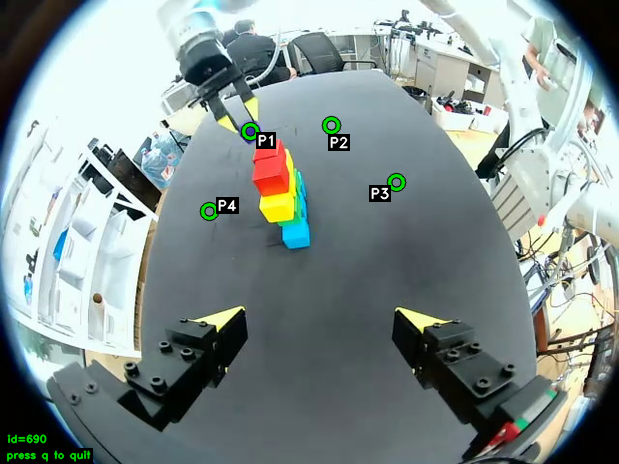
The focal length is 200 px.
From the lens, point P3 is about 309 millimetres away.
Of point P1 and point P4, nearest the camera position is point P1.
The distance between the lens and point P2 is 404 millimetres.
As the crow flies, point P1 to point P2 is 201 millimetres.
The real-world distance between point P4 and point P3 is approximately 335 millimetres.
